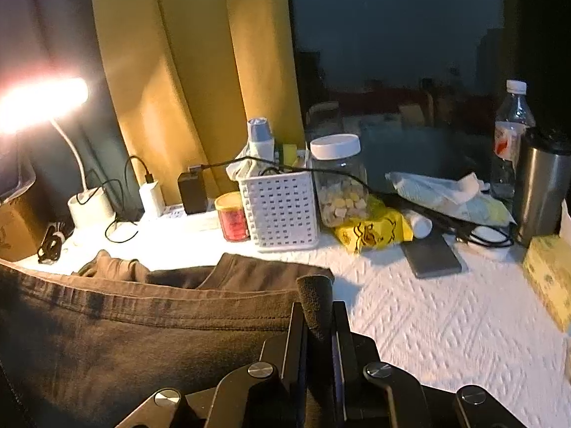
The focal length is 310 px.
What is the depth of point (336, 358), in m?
0.09
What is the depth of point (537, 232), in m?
0.35
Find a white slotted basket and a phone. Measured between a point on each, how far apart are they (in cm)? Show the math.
White slotted basket: at (280, 211), depth ≈ 39.7 cm
Phone: at (432, 258), depth ≈ 37.3 cm
Gap in the image plane ≈ 20.5 cm
Depth gap = 39.7 − 37.3 = 2.4 cm
Distance = √(gap in the image plane² + depth gap²) = √(20.5² + 2.4²) = 20.6 cm
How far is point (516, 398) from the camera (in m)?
0.20
